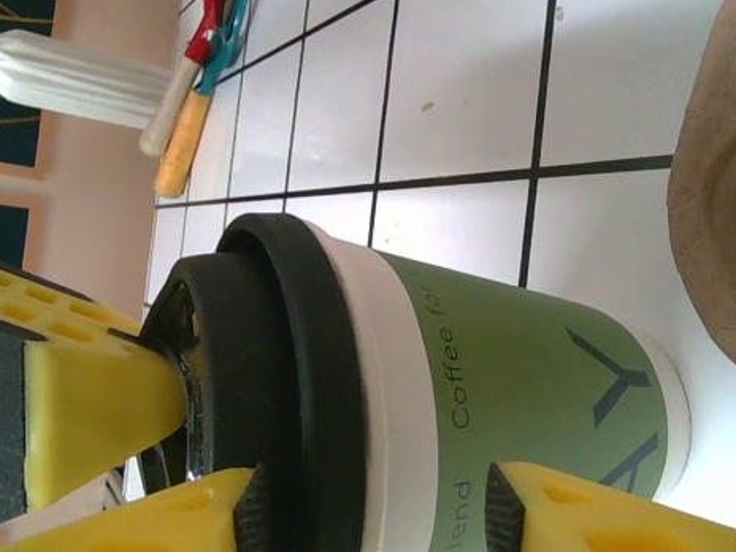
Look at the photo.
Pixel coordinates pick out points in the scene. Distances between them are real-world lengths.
The spot at pixel [260, 88] and the spot at pixel [343, 40] sit about 11.1 centimeters from each other.
The spot at pixel [459, 148] and the spot at pixel [625, 452] sit about 14.7 centimeters from each other.
The spot at pixel [76, 92] and the spot at pixel [127, 394] sit about 47.0 centimeters from each other.
The photo places the spot at pixel [343, 40] at a depth of 34.3 centimeters.
Of the pair the spot at pixel [127, 394] and the spot at pixel [260, 88], the one farther out is the spot at pixel [260, 88].
